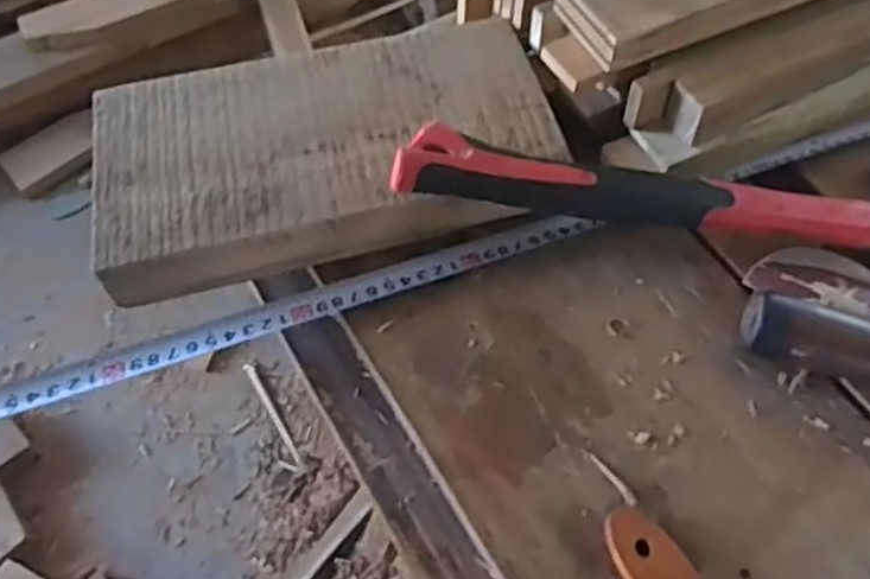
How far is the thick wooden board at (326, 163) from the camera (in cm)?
50.0
